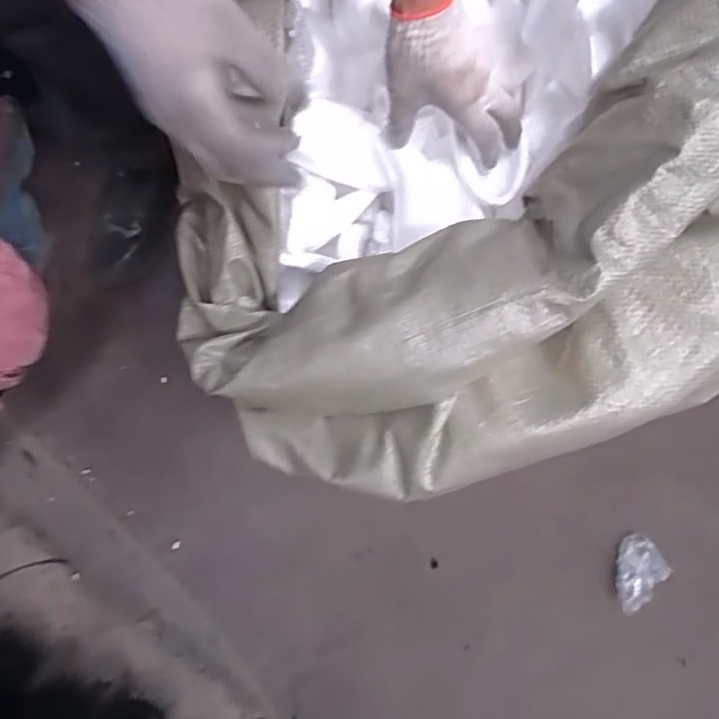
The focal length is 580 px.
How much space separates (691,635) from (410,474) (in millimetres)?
629

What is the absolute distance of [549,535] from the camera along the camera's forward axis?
89.5 cm

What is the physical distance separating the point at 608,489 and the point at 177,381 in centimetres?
69.2

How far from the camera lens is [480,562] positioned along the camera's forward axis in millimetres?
895

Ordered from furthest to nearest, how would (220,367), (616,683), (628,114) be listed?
(616,683)
(220,367)
(628,114)

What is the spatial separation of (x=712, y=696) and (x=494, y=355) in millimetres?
720

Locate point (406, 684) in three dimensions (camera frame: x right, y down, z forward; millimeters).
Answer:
(69, 439, 857)

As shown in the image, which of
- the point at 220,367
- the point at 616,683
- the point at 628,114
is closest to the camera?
the point at 628,114

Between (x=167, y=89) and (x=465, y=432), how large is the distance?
317 millimetres

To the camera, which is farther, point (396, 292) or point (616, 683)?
point (616, 683)

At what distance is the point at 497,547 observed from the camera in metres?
0.90

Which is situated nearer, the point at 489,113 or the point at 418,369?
the point at 418,369

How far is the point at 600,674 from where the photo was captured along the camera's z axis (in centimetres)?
84.9

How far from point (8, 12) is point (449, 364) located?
1.639ft

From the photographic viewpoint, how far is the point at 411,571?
892 mm

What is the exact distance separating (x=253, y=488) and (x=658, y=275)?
27.32 inches

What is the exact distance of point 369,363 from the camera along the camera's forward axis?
0.45 m

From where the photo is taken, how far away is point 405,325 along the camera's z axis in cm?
43.6

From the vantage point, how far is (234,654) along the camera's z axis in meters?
0.89

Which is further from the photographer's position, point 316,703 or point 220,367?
point 316,703

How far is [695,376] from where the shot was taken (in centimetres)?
43.0

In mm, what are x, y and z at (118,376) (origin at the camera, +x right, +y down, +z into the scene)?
(-375, 20, 953)

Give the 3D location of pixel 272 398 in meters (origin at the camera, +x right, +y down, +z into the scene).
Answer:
(-0.067, 0.028, 0.479)
